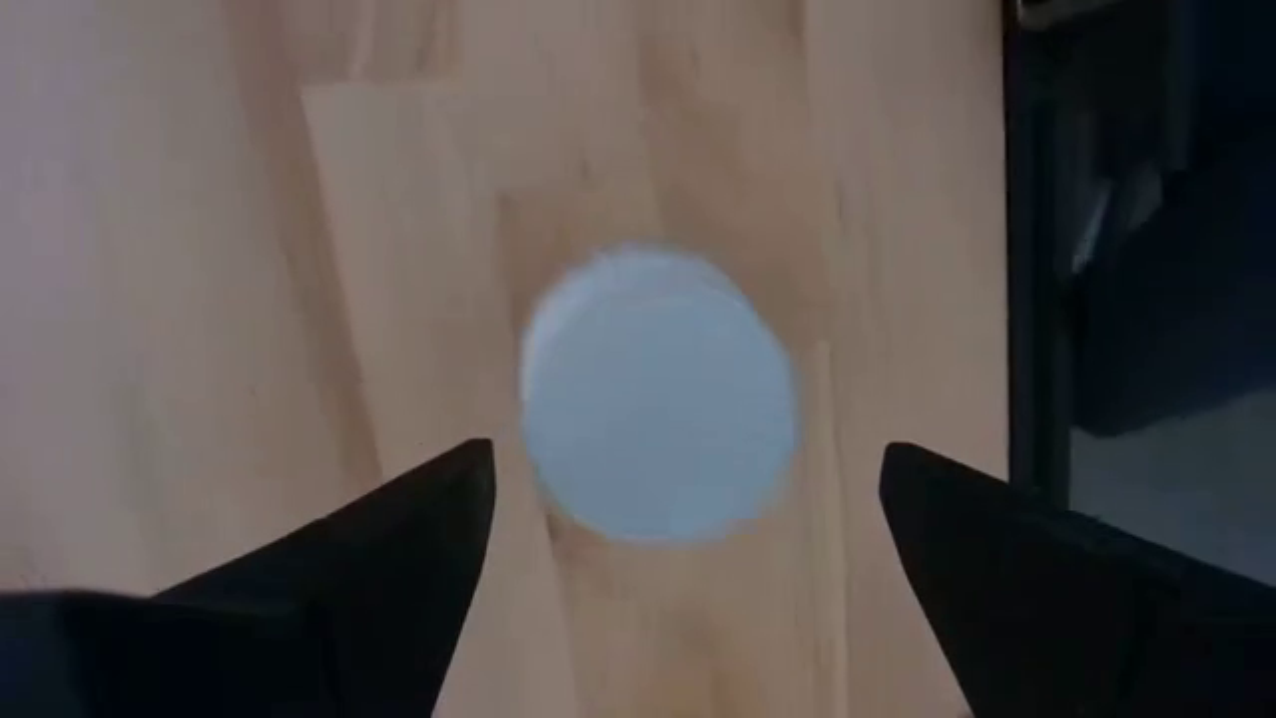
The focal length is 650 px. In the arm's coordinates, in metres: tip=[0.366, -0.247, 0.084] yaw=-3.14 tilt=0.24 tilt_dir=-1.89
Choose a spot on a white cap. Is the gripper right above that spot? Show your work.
White cap: pixel (652, 377)
Where the gripper would land: (702, 477)
Offset right in the picture ≈ -0.010 m
Offset up in the picture ≈ 0.019 m
Picture right, in the arm's axes = (cos(yaw), sin(yaw)) = (cos(-3.14), sin(-3.14)) = (-1.000, -0.002)
Picture up, in the arm's axes = (-sin(yaw), cos(yaw)) = (0.002, -1.000)
Move = offset right × picture right + offset up × picture up = -0.010 × (-1.000, -0.002) + 0.019 × (0.002, -1.000) = (0.010, -0.019) m
New position = tip + move = (0.366, -0.247) + (0.010, -0.019) = (0.376, -0.266) m
Length of the move = √(0.010² + (-0.019)²) = 0.021 m
Lined up (within 0.02 m)? 0.021 ≥ 0.02, so no
